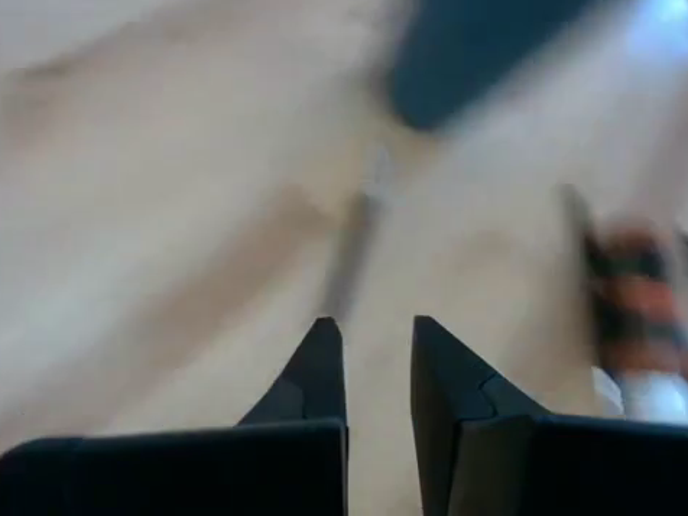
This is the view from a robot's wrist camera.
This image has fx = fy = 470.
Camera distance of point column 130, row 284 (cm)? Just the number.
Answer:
17.1
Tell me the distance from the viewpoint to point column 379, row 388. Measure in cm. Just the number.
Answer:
9.0
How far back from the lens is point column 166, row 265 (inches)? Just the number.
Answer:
7.0
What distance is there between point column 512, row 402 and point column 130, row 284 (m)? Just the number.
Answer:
0.147
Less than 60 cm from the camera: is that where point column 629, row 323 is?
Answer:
yes
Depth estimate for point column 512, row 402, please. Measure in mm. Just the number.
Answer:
67
